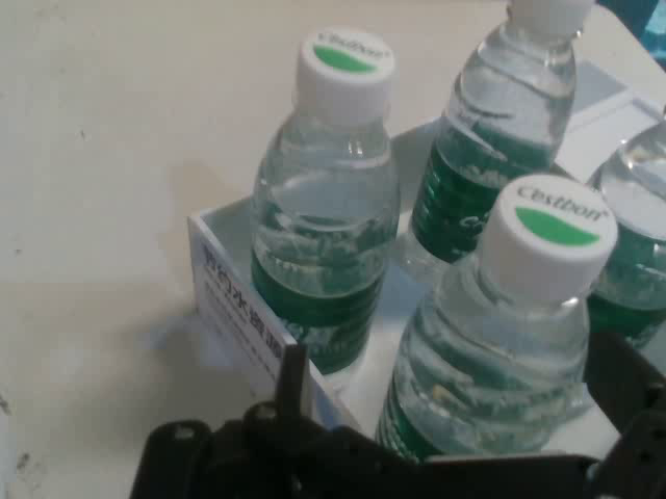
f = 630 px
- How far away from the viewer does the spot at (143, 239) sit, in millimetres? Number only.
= 391
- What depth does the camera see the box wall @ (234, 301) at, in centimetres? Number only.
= 29.4
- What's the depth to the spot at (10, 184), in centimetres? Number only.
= 40.8
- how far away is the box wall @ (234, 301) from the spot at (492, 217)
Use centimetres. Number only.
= 15.1
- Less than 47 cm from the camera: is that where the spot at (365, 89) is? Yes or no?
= Yes.
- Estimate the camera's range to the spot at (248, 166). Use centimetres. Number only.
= 44.6
